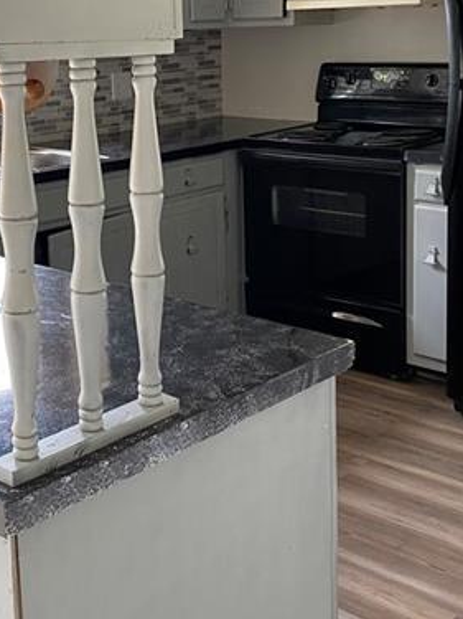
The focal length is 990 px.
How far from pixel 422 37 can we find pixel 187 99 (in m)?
1.13

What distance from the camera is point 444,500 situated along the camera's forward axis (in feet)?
9.38

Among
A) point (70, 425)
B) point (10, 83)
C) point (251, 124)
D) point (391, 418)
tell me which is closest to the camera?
point (10, 83)

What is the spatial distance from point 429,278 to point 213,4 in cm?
153

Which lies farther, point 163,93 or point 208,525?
point 163,93

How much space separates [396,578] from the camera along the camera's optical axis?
8.15 ft

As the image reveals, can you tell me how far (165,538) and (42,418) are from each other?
22 cm

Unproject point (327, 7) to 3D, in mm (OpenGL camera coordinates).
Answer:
(378, 1183, -3807)

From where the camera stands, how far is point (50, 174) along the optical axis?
3.06m

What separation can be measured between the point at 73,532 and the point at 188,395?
9.1 inches

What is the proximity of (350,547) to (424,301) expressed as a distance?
3.82 ft

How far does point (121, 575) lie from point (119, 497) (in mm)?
98

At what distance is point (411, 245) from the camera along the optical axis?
11.5 feet

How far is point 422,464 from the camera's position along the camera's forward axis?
10.1ft

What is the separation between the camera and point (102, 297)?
1098 mm

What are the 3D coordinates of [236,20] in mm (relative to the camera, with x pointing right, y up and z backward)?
(24, 1242, -4168)

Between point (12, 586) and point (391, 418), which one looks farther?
point (391, 418)

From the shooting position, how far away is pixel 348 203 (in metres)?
3.64

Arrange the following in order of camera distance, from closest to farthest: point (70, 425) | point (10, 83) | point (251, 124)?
point (10, 83), point (70, 425), point (251, 124)

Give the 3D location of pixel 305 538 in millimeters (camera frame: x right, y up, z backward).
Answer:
(105, -327, -1482)

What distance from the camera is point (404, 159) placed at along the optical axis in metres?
3.45

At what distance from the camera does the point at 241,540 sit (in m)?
1.37

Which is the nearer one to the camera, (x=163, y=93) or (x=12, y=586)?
(x=12, y=586)
